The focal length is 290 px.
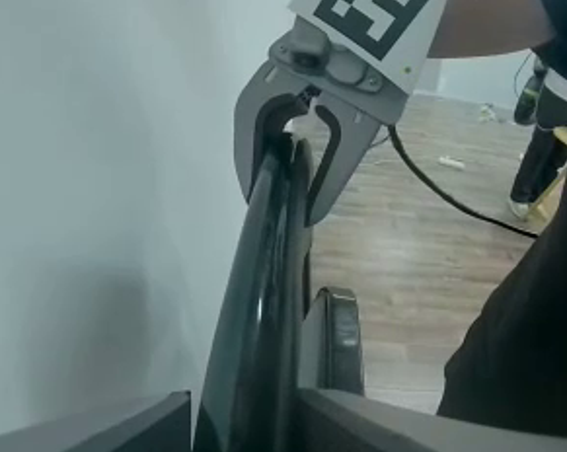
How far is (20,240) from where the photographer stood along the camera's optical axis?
0.544 ft

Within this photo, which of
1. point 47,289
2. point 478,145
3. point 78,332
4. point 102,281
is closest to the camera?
point 47,289

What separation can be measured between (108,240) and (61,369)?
0.134 m

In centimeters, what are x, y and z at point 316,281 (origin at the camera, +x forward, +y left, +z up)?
(134.2, -15.5, -25.4)

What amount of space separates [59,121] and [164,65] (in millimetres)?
204

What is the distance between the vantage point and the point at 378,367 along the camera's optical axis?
101.6 centimetres

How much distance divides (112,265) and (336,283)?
116.9cm

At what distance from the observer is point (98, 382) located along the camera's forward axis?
0.789 feet

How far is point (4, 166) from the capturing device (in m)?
0.149

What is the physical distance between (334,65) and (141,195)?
254 millimetres

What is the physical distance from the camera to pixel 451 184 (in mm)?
2240

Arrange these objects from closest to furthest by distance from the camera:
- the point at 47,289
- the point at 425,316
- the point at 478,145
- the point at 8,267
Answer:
the point at 8,267, the point at 47,289, the point at 425,316, the point at 478,145

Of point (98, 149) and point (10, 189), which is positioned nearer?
point (10, 189)

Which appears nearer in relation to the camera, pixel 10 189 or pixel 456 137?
pixel 10 189

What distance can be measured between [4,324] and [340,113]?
29.0 cm

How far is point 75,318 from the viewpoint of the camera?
0.218 metres

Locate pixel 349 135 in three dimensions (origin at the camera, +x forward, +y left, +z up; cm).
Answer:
(21.4, -4.9, 6.6)

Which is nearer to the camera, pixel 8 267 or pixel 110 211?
pixel 8 267

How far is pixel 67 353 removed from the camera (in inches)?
8.04

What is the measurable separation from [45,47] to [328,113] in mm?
229

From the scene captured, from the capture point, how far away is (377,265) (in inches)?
57.15

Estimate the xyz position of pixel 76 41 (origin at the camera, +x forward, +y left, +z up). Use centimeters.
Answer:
(20.2, 17.6, 17.0)

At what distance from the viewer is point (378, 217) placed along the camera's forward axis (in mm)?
1806
